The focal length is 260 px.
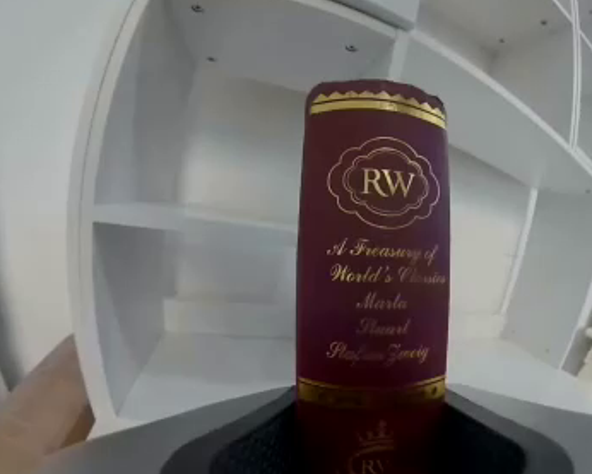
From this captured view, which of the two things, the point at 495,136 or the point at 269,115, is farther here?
the point at 269,115

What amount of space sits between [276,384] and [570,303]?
2.525 ft

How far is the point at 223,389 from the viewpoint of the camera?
0.351 meters

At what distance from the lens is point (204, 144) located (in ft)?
1.691

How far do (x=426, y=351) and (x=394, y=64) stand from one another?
287mm

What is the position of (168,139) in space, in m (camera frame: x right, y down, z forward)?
(-0.198, -0.147, 0.387)

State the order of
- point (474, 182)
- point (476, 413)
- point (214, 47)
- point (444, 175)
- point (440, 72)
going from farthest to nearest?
1. point (474, 182)
2. point (214, 47)
3. point (440, 72)
4. point (444, 175)
5. point (476, 413)

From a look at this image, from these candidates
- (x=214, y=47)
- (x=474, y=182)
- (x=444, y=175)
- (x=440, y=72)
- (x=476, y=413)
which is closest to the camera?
(x=476, y=413)

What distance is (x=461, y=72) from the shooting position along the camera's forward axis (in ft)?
0.858

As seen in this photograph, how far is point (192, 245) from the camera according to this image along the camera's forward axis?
1.760ft

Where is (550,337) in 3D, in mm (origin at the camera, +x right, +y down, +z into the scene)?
(702, 286, 468)

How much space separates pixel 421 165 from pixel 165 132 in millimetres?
395

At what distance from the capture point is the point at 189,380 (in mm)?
358

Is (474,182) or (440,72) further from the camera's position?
(474,182)

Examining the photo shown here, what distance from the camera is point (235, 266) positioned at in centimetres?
55.1

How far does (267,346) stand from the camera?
0.477 meters

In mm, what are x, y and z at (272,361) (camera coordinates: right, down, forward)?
(-48, 217, 433)

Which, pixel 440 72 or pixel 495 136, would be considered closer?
pixel 440 72

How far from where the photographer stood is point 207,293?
549 millimetres

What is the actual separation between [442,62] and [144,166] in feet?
1.307

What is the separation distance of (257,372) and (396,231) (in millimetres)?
404

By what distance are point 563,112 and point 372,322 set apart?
61.2 centimetres

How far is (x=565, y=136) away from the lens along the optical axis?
0.308 metres
